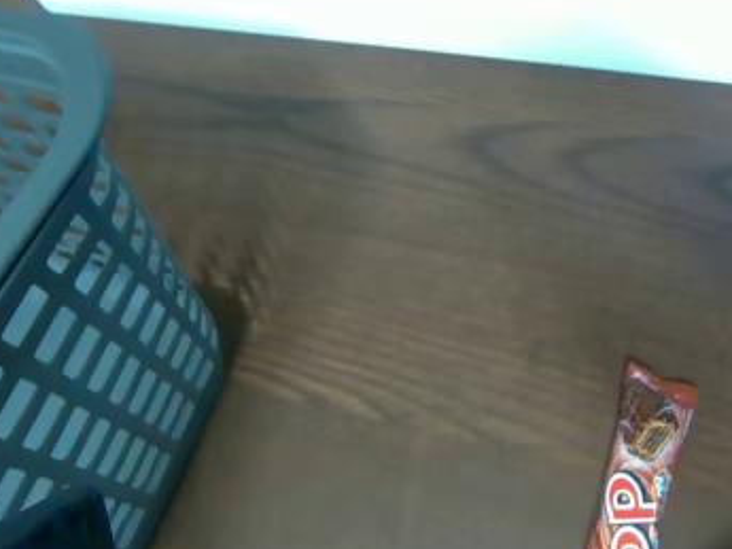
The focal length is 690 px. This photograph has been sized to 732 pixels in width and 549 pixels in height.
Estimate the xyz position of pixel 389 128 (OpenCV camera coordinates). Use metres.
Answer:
(0.022, -0.131, 0.622)

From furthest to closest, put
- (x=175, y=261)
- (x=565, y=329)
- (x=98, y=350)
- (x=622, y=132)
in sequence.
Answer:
(x=622, y=132) → (x=565, y=329) → (x=175, y=261) → (x=98, y=350)

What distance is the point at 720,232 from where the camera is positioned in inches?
19.93

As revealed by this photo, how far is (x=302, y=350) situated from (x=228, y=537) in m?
0.14

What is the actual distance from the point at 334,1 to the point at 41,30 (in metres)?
0.37

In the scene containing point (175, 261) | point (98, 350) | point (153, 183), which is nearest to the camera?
point (98, 350)

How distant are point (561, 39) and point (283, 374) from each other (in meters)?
0.37

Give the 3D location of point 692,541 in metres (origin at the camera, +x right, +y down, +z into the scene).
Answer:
(0.207, 0.170, 0.415)

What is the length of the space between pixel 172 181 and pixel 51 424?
343mm

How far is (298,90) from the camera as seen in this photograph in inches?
26.27

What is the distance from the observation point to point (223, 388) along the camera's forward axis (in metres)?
0.54

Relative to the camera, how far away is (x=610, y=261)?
0.52 metres

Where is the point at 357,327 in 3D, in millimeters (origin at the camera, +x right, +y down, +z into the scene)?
(-5, 41, 537)

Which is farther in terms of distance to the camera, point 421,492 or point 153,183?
point 153,183

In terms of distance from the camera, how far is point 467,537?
448mm

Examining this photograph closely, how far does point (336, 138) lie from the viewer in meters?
0.63

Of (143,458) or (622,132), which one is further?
(622,132)

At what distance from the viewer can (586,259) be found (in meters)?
0.52

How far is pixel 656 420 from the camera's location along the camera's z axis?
1.432ft

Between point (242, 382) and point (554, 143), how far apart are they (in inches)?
12.69

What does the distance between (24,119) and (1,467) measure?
184mm

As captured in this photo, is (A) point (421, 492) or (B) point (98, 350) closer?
(B) point (98, 350)

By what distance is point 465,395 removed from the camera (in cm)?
49.2
